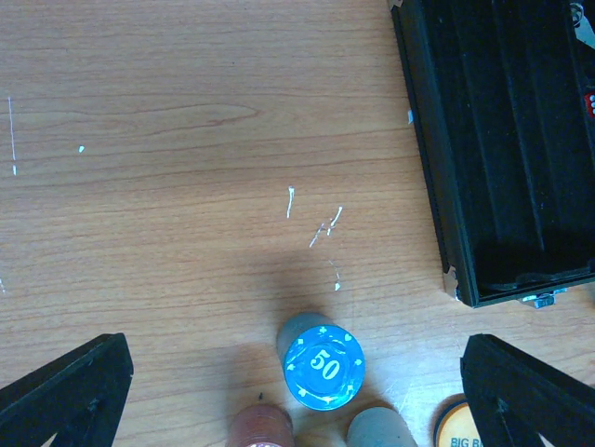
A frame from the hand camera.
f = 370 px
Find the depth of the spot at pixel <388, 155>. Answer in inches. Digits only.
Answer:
9.1
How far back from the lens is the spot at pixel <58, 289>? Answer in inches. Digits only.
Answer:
8.4
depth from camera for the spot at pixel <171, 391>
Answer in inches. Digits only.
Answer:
8.6
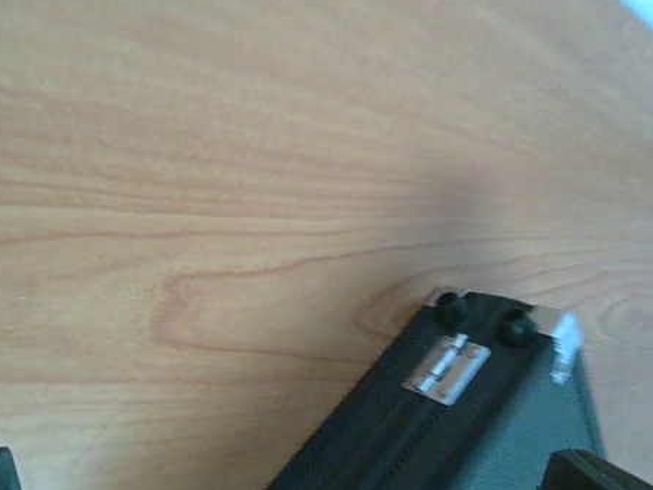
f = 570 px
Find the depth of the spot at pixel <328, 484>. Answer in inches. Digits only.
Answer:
8.1
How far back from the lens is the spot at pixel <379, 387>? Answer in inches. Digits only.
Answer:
9.4
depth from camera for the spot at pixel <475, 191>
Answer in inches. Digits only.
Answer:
11.6
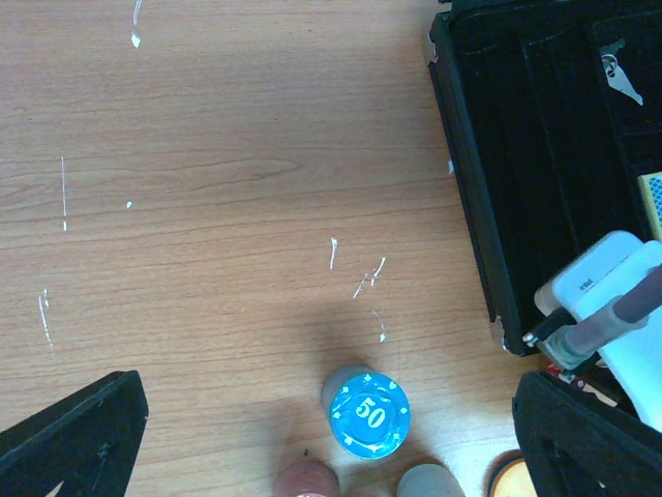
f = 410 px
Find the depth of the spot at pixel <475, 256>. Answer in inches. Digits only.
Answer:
10.1
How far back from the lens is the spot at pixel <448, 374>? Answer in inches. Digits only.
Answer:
9.7
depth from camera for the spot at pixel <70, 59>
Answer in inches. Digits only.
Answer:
10.1
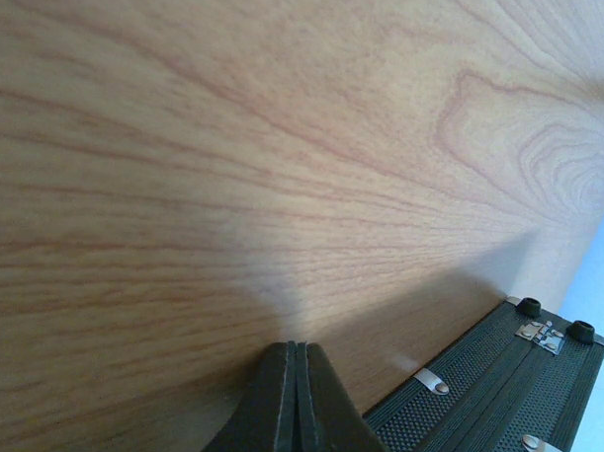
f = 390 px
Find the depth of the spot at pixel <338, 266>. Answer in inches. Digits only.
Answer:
4.0
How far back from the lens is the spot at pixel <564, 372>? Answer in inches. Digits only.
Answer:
7.8
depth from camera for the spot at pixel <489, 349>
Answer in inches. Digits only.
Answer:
8.3
